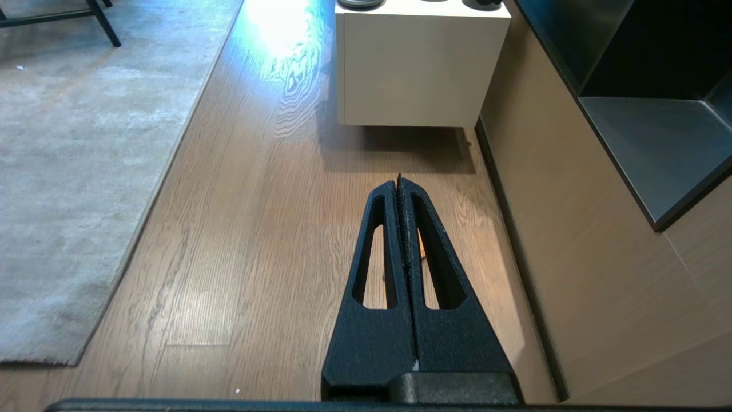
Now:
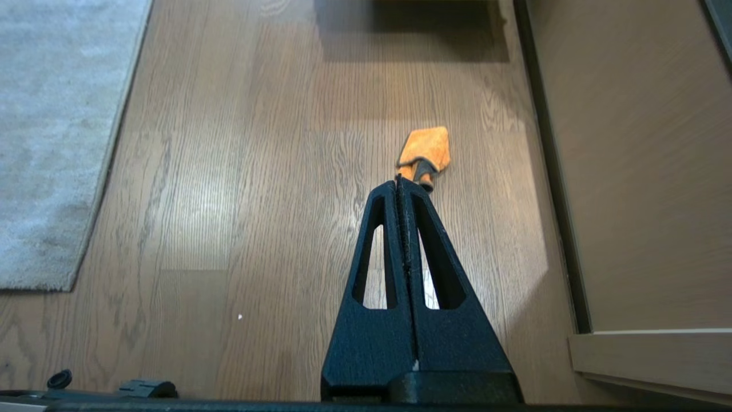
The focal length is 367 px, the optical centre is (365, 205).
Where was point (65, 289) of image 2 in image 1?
[70, 363]
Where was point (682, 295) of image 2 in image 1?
[629, 343]
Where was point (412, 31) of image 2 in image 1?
[396, 150]
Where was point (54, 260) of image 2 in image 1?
[66, 334]
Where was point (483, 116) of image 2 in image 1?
[457, 215]
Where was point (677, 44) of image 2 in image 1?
[585, 151]
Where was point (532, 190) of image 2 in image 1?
[504, 275]
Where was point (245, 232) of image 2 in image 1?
[248, 310]
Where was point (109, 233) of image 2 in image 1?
[122, 311]
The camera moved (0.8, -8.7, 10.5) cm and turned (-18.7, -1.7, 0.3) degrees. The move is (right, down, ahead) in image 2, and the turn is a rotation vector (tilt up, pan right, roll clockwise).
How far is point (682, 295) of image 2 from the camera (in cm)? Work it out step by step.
In image 1: (629, 343)
Lens distortion: too large to triangulate
Depth by eye ≈ 44.0 cm
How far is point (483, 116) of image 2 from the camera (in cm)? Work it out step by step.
In image 1: (457, 215)
Lens distortion: small
With the camera's turn undone = (457, 215) rotated by (18.7, 1.7, -0.3) degrees = (473, 91)
Parallax in y = 91 - 116 = -25 px
Pixels from centre = 91 - 205 = -114 px
Depth = (focal length × move down - pixels from centre × move ahead) / parallax = (367 × (-8.7) - (-114) × 10.5) / (-25) = (-3192.9 - (-1197)) / (-25) = -1995.9 / (-25) = 79.8 cm
